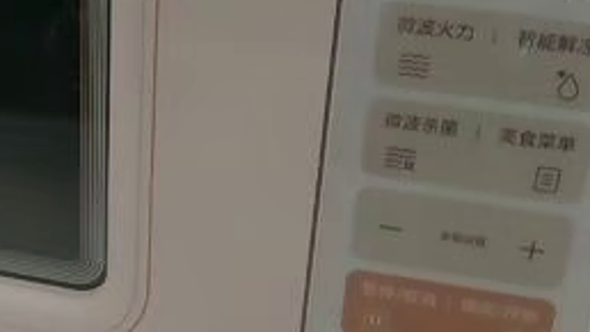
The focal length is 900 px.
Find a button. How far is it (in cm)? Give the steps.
Pixel: (531, 60)
Endpoints: (491, 94), (500, 14)
Span in the image = √((500 - 491)² + (94 - 14)²) = 81 px
Physical span ≈ 2.1 cm
Depth = focal length · physical span / span in the image = 900 · 2.1 / 81 = 23.3 cm
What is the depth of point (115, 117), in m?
0.262
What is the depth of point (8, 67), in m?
0.268
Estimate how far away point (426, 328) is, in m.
0.262
